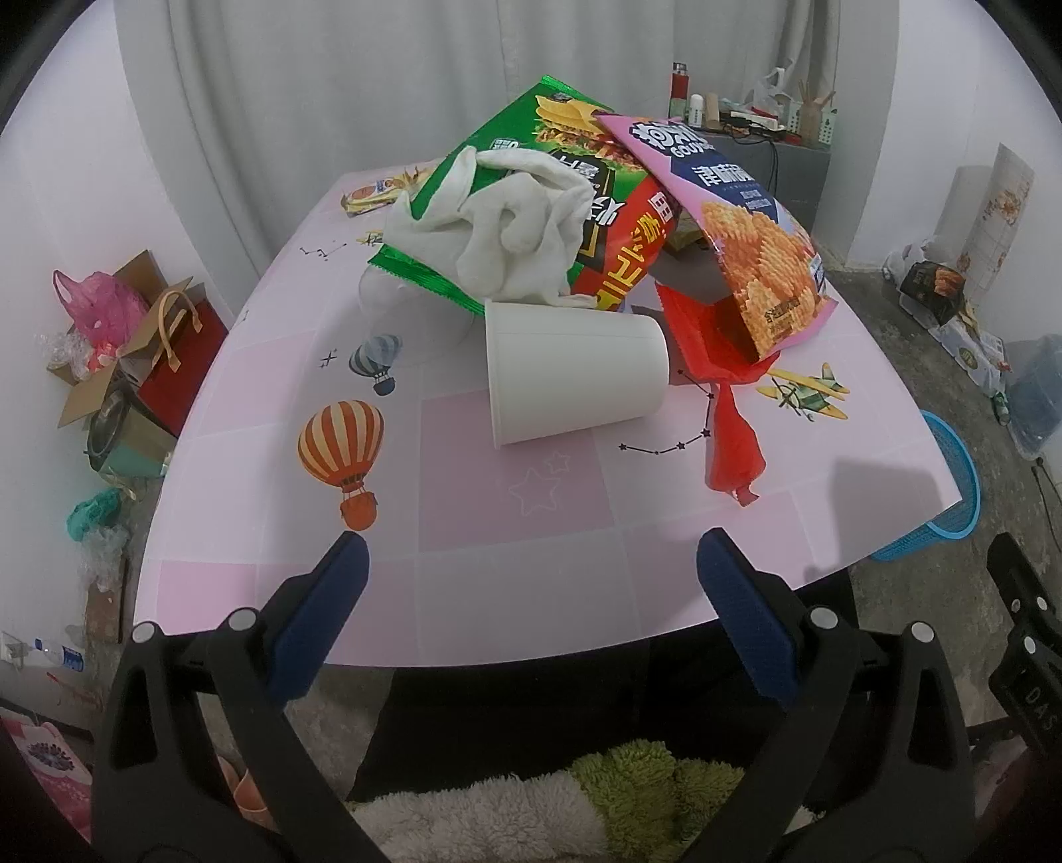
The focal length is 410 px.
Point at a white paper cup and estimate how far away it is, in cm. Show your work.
Position in the image: (571, 379)
Edge pixels: (574, 307), (581, 430)
Size in the image = √((581 - 574)² + (430 - 307)²) = 123 px
Real size ≈ 6.3 cm
Distance = focal length × real size / size in the image = 410 × 6.3 / 123 = 21.0 cm
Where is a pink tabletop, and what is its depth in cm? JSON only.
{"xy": [465, 532], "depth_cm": 19.7}
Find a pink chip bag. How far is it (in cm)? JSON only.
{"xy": [744, 233], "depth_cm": 22.8}
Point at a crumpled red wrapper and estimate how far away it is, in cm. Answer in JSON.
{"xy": [727, 432], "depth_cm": 21.7}
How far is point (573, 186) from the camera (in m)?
0.207
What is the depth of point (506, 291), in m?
0.213
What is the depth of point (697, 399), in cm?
23.3
